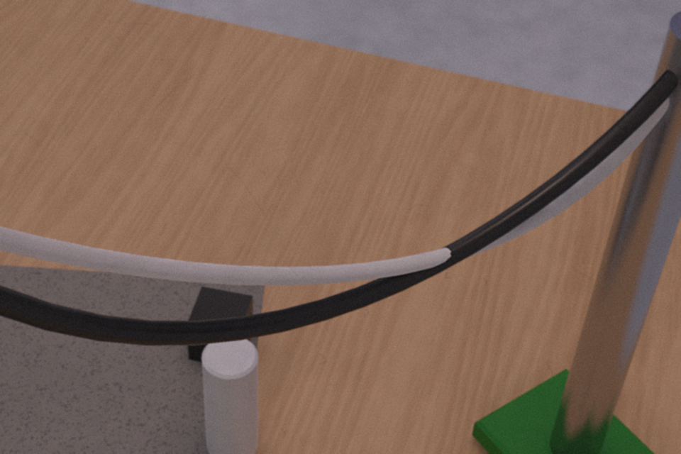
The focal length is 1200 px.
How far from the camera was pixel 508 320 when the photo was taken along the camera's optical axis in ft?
2.29

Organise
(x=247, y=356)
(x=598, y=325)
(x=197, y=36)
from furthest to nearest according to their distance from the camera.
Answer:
(x=197, y=36) > (x=247, y=356) > (x=598, y=325)

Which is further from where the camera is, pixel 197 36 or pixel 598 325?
pixel 197 36

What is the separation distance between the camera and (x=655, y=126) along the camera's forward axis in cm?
45.8

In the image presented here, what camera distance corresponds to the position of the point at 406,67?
86.6 centimetres

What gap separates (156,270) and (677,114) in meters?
0.22

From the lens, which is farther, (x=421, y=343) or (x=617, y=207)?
(x=421, y=343)

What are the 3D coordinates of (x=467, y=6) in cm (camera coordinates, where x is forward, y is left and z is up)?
(207.8, -21.9, 38.3)

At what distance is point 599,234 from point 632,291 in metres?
0.24

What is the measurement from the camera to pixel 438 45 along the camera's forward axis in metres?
1.99

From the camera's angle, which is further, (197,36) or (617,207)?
(197,36)

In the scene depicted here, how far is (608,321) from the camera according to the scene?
53.2 cm

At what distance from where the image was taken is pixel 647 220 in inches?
19.16

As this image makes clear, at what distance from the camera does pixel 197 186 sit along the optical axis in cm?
76.6

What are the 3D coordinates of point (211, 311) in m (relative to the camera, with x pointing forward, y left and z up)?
(0.652, 0.070, -0.046)

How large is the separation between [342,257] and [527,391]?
0.15 meters

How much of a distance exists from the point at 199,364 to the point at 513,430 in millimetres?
174

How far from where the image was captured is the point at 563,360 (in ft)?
2.23

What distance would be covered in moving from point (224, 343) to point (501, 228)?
196 millimetres

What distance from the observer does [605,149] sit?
17.32 inches

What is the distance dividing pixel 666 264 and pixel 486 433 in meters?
0.19

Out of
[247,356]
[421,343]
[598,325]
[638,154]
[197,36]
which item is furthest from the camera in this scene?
[197,36]

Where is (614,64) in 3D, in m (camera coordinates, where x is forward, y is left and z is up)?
(1.978, -0.452, 0.268)
